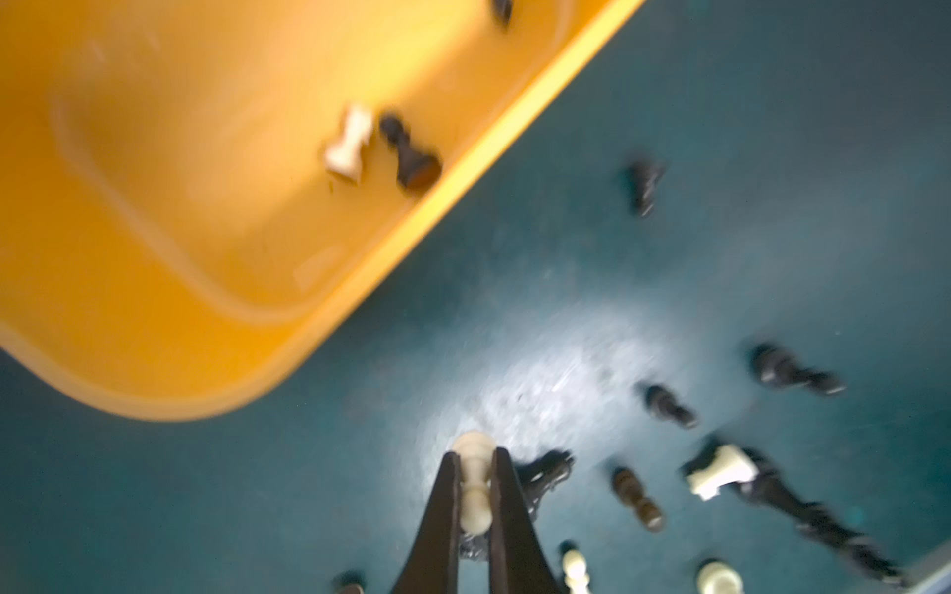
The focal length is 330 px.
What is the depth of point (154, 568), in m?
0.165
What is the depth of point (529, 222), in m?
0.166
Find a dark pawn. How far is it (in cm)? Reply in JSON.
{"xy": [629, 487], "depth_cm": 17.4}
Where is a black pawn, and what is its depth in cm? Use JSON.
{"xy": [665, 407], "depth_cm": 17.3}
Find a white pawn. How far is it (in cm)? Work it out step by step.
Pixel: (342, 155)
Endpoints: (339, 173), (361, 106)
Size in the image = √((361 - 339)² + (173 - 106)²) = 71 px
Physical size ≈ 3.2 cm
Distance from the camera = focal length · physical size / size in the image = 330 · 3.2 / 71 = 14.9 cm
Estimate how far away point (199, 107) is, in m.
0.148
